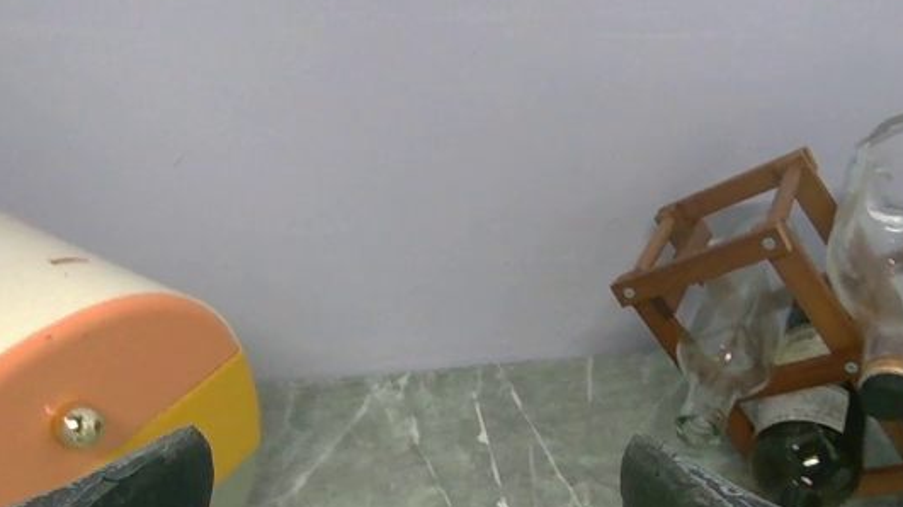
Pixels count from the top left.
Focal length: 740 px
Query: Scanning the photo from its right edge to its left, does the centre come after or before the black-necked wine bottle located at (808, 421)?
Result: after
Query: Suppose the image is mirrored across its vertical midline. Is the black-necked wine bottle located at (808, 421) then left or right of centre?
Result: left
